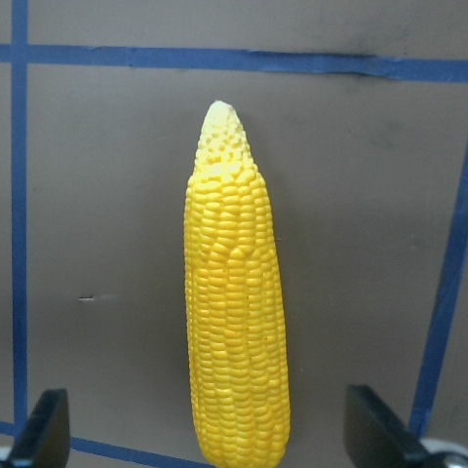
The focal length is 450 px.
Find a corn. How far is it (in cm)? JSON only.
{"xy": [233, 290], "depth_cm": 20.7}
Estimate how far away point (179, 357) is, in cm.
26.8
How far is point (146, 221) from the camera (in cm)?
25.6
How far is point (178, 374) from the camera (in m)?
0.27
